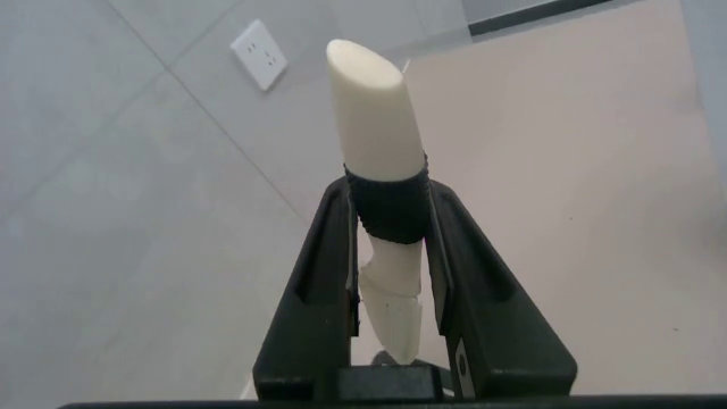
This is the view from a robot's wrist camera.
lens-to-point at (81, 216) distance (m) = 0.400
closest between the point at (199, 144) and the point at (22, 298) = point at (22, 298)
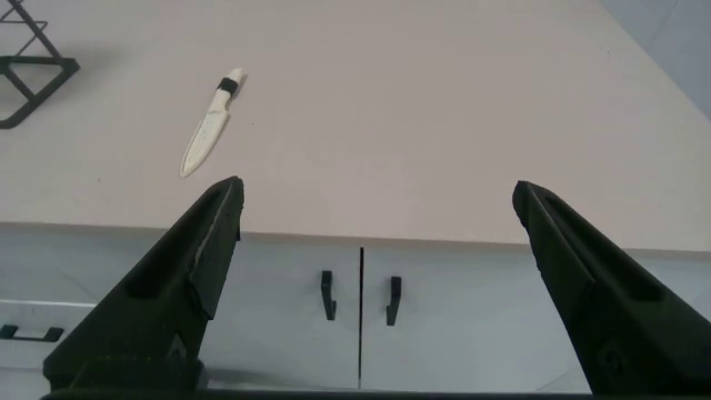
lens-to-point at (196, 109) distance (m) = 0.459
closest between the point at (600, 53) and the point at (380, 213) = point at (380, 213)
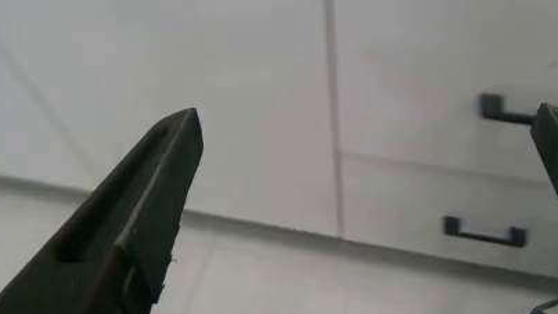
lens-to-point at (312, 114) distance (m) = 0.464
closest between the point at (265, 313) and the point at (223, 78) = point at (223, 78)
